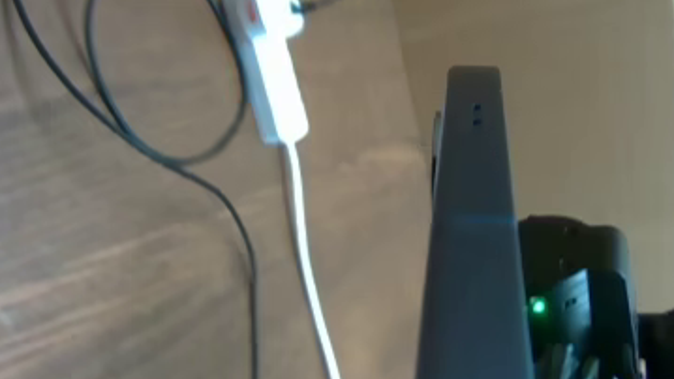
Question: What is the distance between the camera and the spot at pixel <310, 47>, in cm? A rough figure will do. Digits only.
Answer: 76

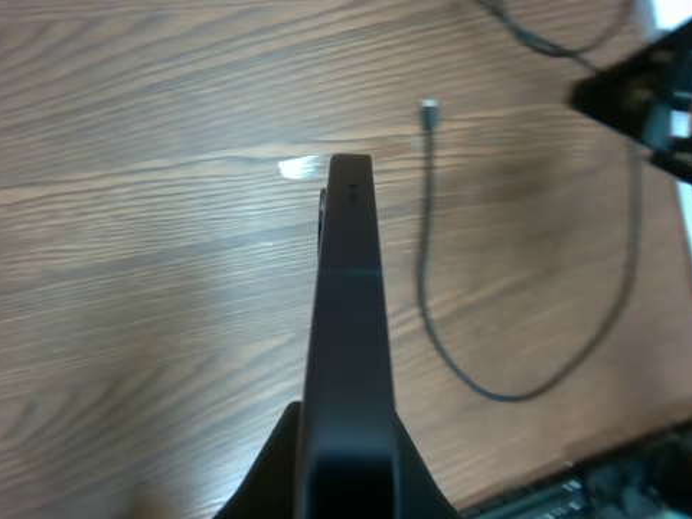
Question: What is the distance between the camera and the spot at pixel <655, 361>, in cm? A rough figure will do. Digits only.
Answer: 53

